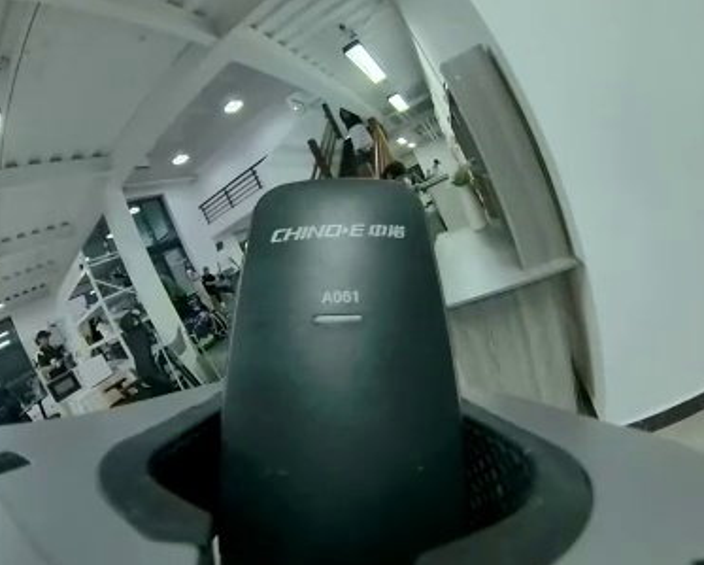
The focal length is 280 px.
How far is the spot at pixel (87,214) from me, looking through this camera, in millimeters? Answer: 3017
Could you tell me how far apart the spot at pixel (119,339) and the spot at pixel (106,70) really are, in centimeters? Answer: 274.2
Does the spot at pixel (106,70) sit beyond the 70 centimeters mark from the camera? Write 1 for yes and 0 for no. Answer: 1
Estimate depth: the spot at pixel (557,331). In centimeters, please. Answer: 80.0
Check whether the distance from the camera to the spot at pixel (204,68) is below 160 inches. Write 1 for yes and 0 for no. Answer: 1
